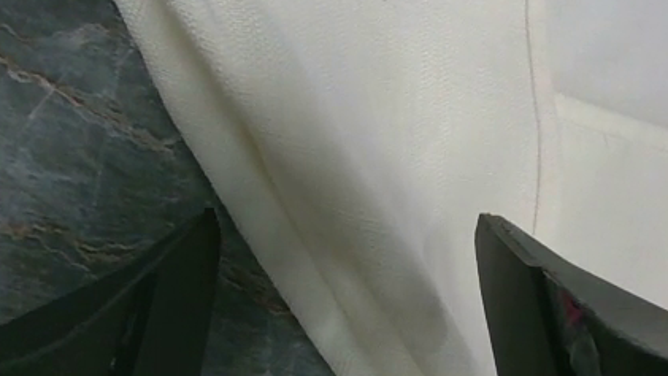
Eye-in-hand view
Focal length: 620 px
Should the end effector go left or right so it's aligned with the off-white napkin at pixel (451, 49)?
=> right
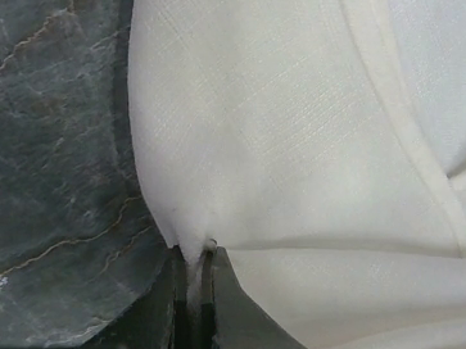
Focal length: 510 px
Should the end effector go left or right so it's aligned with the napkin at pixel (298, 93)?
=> right
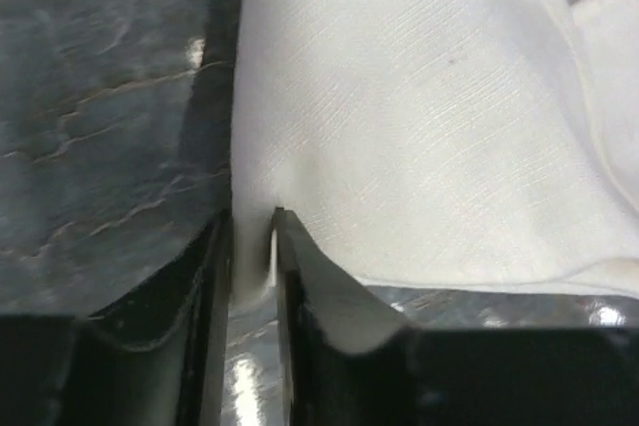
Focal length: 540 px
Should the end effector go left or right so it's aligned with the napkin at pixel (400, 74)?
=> right
